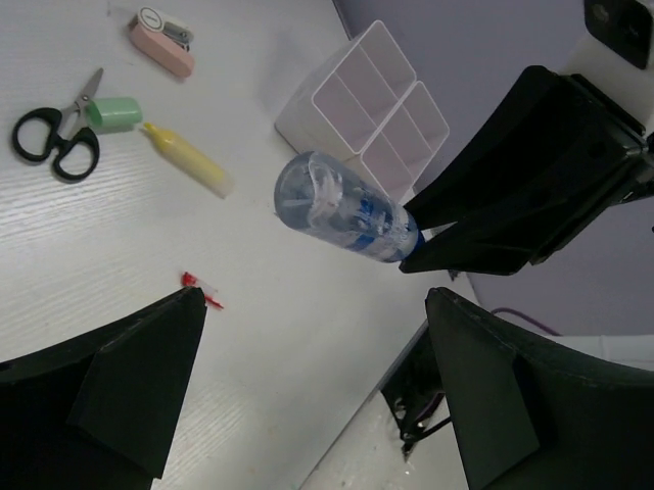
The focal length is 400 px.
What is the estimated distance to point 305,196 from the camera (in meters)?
0.138

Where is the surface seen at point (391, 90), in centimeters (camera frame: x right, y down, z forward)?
(8.9, -23.0, 57.1)

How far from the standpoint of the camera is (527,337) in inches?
3.68

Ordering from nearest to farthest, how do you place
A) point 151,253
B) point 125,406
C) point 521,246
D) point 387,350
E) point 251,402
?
1. point 125,406
2. point 521,246
3. point 151,253
4. point 251,402
5. point 387,350

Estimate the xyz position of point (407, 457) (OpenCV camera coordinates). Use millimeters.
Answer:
(106, 285, 545)

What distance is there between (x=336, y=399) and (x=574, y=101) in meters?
0.390

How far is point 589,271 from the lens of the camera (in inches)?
27.67

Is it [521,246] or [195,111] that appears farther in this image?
[195,111]

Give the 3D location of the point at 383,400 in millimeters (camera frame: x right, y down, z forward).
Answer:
(72, 202, 535)

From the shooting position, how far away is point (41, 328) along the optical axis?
0.909 ft

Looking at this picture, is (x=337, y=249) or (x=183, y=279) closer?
(x=183, y=279)

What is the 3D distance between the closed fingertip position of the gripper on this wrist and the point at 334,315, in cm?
36.5

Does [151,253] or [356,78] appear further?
[356,78]

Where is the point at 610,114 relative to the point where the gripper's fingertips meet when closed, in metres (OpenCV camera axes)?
(0.140, -0.081, 0.039)

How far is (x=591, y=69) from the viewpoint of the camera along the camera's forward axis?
0.654ft

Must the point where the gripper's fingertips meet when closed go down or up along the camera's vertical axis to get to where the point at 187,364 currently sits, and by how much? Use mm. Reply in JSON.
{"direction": "down", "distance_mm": 22}

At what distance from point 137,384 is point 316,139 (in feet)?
1.465

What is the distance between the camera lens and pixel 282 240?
474mm

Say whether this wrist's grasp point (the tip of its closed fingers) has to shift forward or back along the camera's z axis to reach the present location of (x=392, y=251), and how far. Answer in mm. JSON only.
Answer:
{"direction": "forward", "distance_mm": 39}

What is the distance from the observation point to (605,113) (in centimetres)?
18.9

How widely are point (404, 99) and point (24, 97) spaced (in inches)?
16.58

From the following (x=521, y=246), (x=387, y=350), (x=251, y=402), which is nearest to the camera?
(x=521, y=246)

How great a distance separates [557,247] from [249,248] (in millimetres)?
297

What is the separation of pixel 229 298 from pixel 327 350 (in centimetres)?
14.7

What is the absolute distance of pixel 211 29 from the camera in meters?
0.475

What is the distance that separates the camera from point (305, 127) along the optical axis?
0.499 metres

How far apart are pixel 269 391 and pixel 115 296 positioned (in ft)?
0.577
